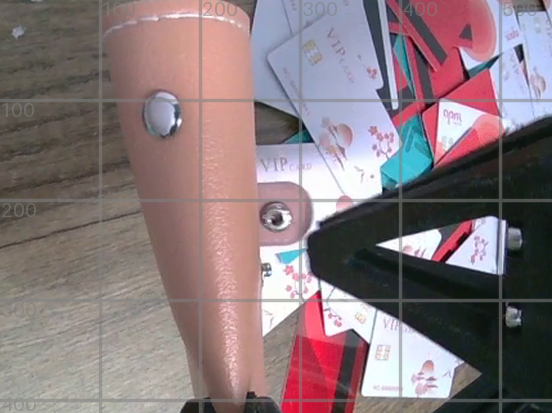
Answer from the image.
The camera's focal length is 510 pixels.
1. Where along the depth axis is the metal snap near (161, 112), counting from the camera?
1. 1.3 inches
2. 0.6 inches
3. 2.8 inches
3. 2.8 inches
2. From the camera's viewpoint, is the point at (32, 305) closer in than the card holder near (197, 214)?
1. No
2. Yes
1. No
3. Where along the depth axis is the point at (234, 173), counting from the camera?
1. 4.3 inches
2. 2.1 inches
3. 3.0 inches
3. 3.0 inches
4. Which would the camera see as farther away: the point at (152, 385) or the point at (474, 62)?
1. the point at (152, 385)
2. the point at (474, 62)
2. the point at (474, 62)
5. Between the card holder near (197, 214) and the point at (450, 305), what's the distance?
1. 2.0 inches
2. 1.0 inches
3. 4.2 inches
3. 4.2 inches
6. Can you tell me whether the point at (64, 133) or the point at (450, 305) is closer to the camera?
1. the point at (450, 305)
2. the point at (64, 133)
1. the point at (450, 305)
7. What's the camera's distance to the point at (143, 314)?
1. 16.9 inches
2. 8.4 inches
2. 8.4 inches
